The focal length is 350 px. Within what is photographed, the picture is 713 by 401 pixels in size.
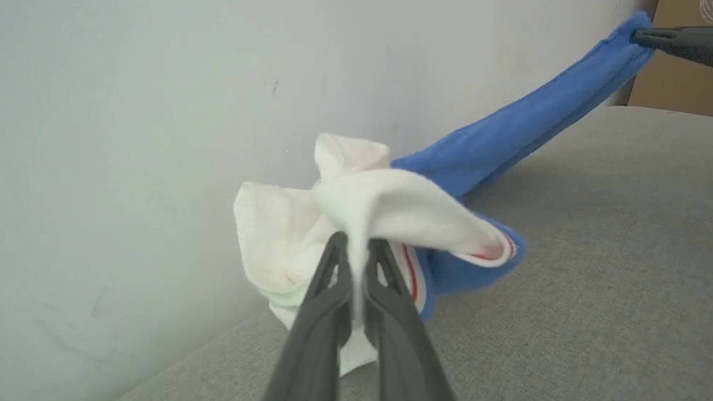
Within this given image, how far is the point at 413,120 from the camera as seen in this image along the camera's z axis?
450mm

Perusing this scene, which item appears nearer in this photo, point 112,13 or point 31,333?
point 112,13

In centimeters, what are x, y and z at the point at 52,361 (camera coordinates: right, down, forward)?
(-25.0, 13.2, 29.3)

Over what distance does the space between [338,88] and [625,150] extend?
339 millimetres

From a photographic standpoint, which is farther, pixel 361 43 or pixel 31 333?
pixel 361 43

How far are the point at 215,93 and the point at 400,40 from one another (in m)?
0.210

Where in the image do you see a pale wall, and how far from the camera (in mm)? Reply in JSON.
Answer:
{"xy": [128, 84], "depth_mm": 252}

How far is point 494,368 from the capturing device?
19.0 centimetres

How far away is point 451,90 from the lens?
0.474 metres

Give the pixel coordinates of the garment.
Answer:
(529, 123)

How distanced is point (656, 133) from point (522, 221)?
0.297 m

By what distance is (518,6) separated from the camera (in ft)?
1.645

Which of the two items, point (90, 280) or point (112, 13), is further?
point (90, 280)

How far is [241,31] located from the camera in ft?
0.934

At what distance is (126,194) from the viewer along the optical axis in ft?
0.918

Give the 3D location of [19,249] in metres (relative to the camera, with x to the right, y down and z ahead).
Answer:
(-0.238, 0.034, 0.250)

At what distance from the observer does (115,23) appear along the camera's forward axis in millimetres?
234

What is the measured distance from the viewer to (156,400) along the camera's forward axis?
215mm

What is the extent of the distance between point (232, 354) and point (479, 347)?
0.155m
